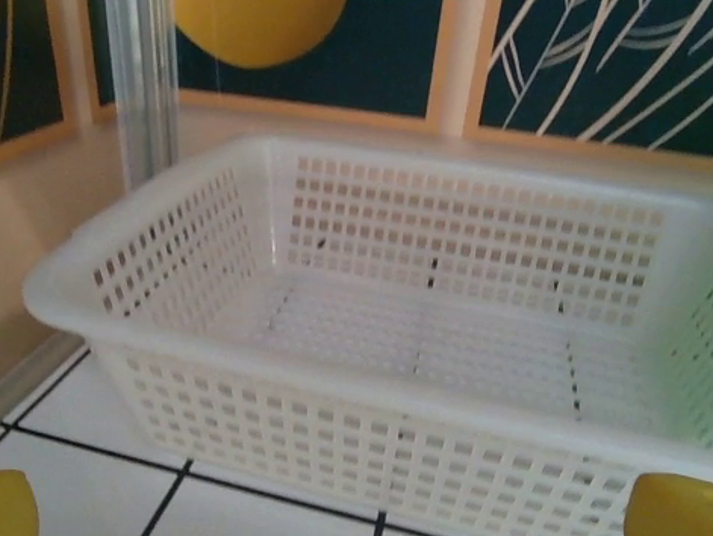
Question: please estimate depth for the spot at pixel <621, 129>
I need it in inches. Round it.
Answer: 18 inches

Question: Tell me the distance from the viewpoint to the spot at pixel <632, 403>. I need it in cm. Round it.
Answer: 36 centimetres

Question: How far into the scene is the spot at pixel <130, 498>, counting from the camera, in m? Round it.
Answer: 0.27 metres

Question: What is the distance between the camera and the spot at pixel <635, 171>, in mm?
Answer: 474 millimetres

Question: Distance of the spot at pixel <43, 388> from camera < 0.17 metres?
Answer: nope

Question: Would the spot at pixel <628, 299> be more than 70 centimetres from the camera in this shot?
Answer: nope

